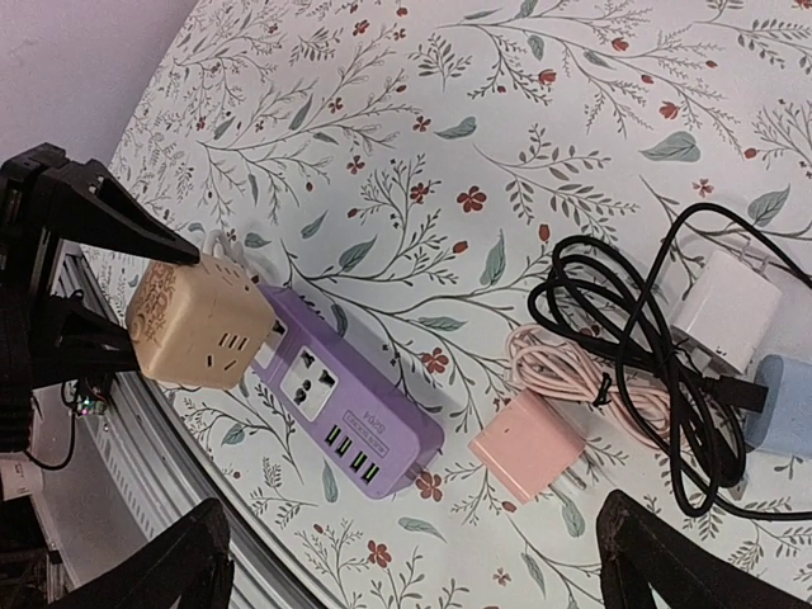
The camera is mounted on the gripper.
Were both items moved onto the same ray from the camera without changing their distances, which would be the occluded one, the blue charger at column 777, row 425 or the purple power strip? the purple power strip
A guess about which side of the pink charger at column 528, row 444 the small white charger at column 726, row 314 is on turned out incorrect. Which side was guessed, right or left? left
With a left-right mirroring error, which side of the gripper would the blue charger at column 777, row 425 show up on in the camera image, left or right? left
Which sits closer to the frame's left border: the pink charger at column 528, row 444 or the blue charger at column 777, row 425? the pink charger
